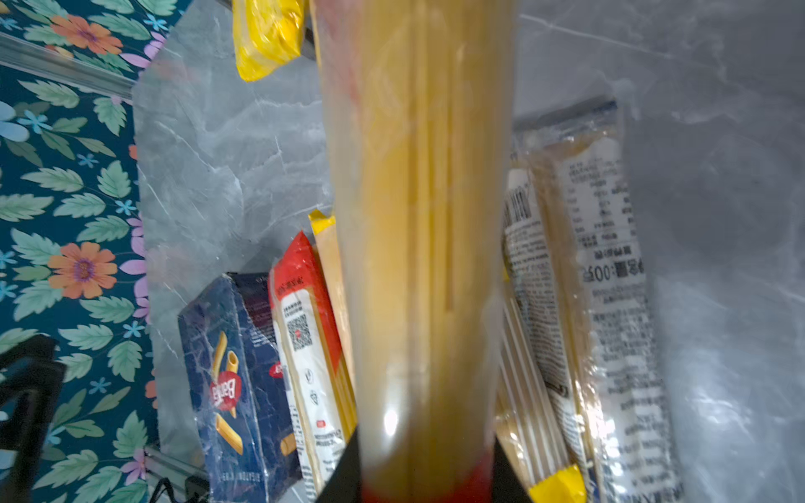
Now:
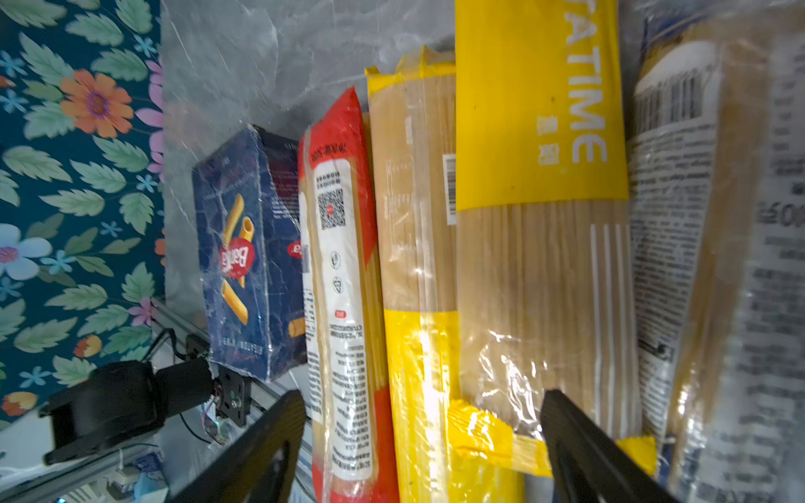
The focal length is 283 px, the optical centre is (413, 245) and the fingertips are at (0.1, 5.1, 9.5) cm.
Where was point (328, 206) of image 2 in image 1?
[296, 331]
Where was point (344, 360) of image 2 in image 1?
[330, 466]
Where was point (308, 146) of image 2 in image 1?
[273, 283]
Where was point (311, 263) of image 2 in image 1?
[291, 381]
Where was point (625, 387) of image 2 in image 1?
[543, 429]
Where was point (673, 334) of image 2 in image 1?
[563, 375]
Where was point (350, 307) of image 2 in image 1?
[327, 415]
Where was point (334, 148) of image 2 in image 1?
[293, 282]
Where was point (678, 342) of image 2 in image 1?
[568, 381]
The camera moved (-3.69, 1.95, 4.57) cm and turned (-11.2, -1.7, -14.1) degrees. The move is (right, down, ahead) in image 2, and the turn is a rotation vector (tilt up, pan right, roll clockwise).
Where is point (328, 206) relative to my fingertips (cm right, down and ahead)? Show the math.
Same point in image 1: (296, 331)
Lens distortion: small, but non-square pixels can throw off triangulation
Estimated depth ≈ 18.6 cm
Right of the camera ≈ -5.6 cm
Down from the camera ≈ -2.4 cm
From the fingertips = (right, down, depth) − fingertips = (-5.6, -2.4, 18.6) − (0.1, 5.1, 9.5) = (-5.7, -7.5, 9.1) cm
Between the fingers? no
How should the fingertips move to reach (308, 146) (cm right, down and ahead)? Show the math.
Same point in image 1: (273, 283)
Lens distortion: small, but non-square pixels can throw off triangulation
Estimated depth ≈ 19.7 cm
Right of the camera ≈ -7.3 cm
Down from the camera ≈ -6.5 cm
From the fingertips = (right, down, depth) − fingertips = (-7.3, -6.5, 19.7) − (0.1, 5.1, 9.5) = (-7.4, -11.6, 10.2) cm
Between the fingers? no
